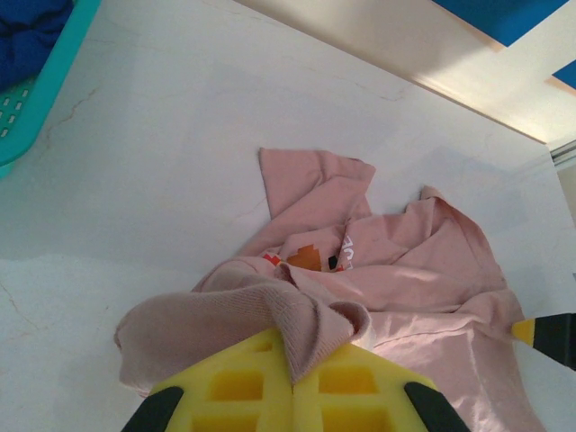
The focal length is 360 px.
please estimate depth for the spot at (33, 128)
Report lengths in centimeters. 21.2 centimeters
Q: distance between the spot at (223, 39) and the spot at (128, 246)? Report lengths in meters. 0.299 meters
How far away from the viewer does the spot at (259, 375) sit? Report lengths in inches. 2.8 inches
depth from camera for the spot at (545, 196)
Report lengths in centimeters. 72.0 centimeters
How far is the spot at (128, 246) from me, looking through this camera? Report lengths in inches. 12.4 inches
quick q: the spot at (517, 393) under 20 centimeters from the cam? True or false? false
